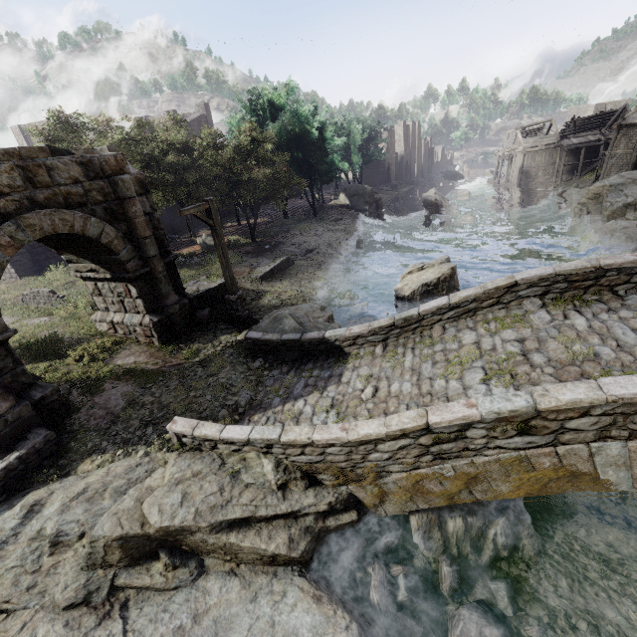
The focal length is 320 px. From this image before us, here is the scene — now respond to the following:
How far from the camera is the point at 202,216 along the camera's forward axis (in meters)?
10.7

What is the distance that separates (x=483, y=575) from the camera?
238 inches

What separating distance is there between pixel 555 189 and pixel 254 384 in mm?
55408

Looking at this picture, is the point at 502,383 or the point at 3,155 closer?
the point at 502,383

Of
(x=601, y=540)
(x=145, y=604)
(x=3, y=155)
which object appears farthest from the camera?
(x=3, y=155)

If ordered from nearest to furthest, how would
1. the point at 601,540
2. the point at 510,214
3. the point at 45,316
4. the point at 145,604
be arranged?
the point at 145,604
the point at 601,540
the point at 45,316
the point at 510,214

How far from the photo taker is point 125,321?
11406 millimetres

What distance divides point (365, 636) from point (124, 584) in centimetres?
403

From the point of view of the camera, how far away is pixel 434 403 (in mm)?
5984

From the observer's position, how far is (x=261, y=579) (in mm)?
5465

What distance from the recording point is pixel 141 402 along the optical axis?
903 cm

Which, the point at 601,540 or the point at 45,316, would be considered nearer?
the point at 601,540

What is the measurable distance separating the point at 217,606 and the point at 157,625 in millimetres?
908

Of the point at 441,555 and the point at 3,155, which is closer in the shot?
the point at 441,555

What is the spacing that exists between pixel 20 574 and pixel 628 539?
1146 cm

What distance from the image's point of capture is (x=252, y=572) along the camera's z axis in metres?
5.56

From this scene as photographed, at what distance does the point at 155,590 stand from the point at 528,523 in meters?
7.11

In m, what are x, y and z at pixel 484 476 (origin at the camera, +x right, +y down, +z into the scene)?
(2.63, 2.50, 5.05)

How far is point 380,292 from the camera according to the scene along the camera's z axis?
61.5 feet

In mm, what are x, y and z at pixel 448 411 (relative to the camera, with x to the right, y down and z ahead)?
(1955, 1400, 4793)

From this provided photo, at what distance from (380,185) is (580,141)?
104 feet

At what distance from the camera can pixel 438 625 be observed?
5.52m

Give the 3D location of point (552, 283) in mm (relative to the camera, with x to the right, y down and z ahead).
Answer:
(5045, -761, 6855)
